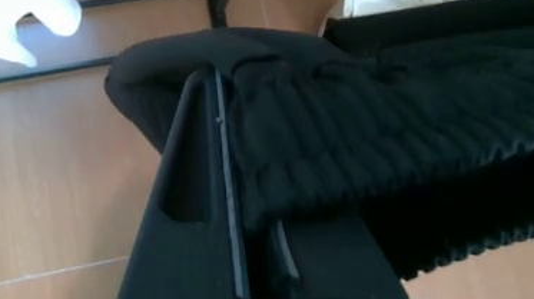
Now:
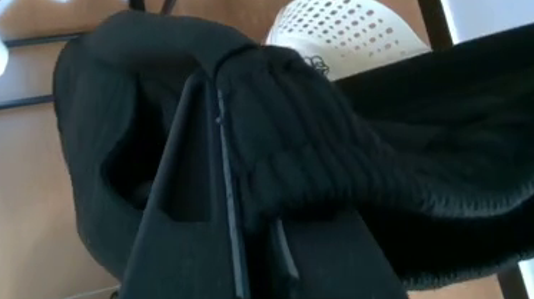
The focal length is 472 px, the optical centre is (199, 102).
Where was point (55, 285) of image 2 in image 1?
[130, 241]
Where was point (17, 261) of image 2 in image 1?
[95, 216]
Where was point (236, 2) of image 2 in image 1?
out of view
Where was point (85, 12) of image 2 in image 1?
out of view
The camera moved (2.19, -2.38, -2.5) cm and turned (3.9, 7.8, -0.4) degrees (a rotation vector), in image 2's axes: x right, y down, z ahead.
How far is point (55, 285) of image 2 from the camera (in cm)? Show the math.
In image 1: (130, 241)
Lens distortion: small
With the camera's turn undone = (130, 241) rotated by (-3.9, -7.8, 0.4) degrees = (59, 281)
Parallax in x = 59 - 55 = 4 px, too small to triangulate
Depth by eye ≈ 117.2 cm
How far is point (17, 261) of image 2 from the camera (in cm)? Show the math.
In image 1: (95, 216)
Lens distortion: small
With the camera's turn undone = (95, 216) rotated by (-3.9, -7.8, 0.4) degrees = (21, 255)
Parallax in y = 255 - 261 = -6 px, too small to triangulate
Depth by eye ≈ 116.4 cm
